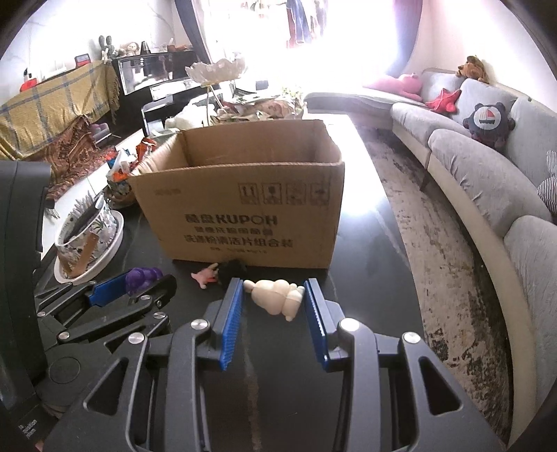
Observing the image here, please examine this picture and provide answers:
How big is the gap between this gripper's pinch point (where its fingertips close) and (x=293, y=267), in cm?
14.7

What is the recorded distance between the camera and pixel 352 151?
1.760 feet

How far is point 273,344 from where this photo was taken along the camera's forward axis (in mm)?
203

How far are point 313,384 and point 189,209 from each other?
8.78 inches

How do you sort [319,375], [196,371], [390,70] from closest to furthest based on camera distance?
1. [196,371]
2. [319,375]
3. [390,70]

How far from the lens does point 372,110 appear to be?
56.51 inches

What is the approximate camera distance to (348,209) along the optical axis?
14.08 inches

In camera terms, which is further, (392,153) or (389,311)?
(392,153)

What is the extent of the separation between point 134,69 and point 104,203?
185.2 centimetres

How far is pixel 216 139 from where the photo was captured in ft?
0.99

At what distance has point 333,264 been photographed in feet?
0.90

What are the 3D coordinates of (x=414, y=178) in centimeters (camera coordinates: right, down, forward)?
(92.3, -31.4, 114.9)

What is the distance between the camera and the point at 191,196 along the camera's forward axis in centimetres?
20.6

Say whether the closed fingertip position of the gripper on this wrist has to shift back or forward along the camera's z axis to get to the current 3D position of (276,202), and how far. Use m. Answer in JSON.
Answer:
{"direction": "forward", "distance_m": 0.069}

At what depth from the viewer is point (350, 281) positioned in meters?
0.25

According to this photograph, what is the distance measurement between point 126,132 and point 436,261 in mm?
2244

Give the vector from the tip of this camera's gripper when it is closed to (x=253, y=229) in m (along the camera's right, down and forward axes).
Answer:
(-0.021, -0.033, 0.100)

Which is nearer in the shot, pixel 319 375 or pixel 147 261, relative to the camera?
pixel 319 375

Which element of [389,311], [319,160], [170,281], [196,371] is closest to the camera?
[196,371]

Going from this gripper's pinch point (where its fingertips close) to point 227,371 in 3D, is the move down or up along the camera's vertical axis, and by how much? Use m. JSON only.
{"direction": "down", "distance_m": 0.114}

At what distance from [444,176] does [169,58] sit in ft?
9.01

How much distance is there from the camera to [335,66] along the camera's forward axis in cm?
252.5

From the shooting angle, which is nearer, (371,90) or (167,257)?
(167,257)

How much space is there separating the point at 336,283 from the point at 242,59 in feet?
1.86

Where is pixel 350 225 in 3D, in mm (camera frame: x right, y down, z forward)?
(124, -2, 327)

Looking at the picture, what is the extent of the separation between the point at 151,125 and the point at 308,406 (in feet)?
7.92

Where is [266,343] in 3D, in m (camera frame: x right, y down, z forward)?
(-0.007, 0.125, 0.204)
